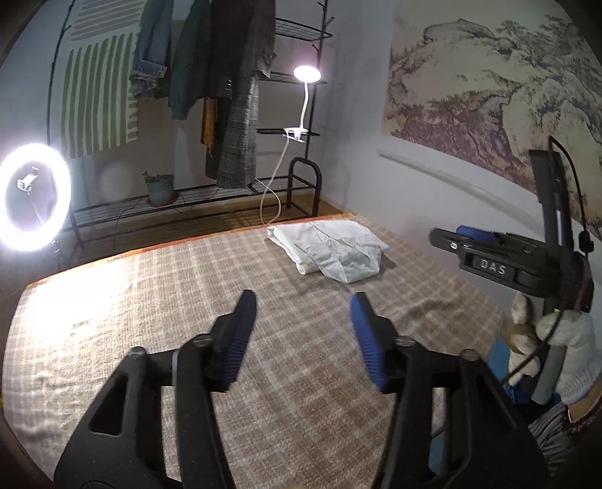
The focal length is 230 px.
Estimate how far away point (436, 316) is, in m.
0.392
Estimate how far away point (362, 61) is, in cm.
111.4
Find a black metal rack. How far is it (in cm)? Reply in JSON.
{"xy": [105, 213], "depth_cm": 94.6}
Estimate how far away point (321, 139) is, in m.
1.651
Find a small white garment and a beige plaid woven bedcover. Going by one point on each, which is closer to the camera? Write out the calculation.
Small white garment: at (341, 248), depth ≈ 55.8 cm
Beige plaid woven bedcover: at (304, 416), depth ≈ 22.9 cm
Compare the depths: 22.9 < 55.8
Closer to the camera: beige plaid woven bedcover
